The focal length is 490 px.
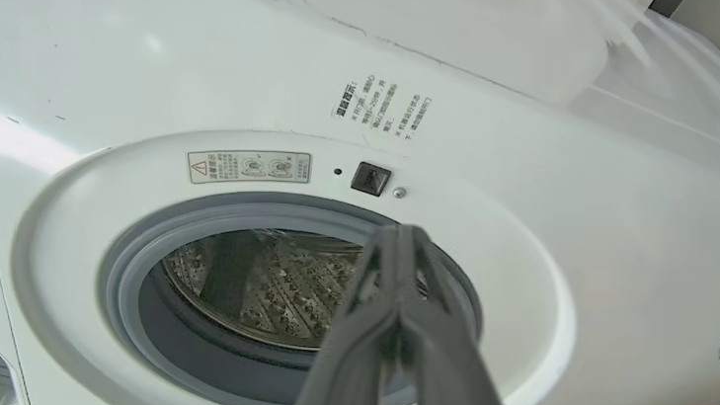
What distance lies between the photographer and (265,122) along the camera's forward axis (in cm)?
28.0

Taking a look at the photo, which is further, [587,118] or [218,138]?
[218,138]

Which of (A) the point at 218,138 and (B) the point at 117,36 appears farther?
(A) the point at 218,138

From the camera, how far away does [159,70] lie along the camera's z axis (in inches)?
10.45

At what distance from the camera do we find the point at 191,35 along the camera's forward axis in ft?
0.824

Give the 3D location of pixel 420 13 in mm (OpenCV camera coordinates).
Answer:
(37, -115, 295)

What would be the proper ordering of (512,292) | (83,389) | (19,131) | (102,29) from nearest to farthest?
(102,29) → (19,131) → (512,292) → (83,389)

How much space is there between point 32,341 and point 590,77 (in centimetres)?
52.9

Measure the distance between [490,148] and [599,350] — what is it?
0.246 m

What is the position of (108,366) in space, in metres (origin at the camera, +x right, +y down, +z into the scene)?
(-0.262, 0.171, 0.515)

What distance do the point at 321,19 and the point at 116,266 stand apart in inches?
10.82

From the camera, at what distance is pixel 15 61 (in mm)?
269

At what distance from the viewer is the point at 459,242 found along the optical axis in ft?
1.188

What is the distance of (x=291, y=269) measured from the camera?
2.590 ft

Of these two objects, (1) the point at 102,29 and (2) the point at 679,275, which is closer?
(1) the point at 102,29

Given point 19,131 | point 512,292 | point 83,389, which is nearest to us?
point 19,131

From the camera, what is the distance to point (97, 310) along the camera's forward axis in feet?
1.471

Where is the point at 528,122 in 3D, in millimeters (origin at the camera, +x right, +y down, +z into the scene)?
(95, -45, 269)

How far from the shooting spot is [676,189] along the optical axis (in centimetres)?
29.3

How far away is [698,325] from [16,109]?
0.515 metres

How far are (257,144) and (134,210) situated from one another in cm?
11.6

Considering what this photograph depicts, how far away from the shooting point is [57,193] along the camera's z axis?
343 millimetres
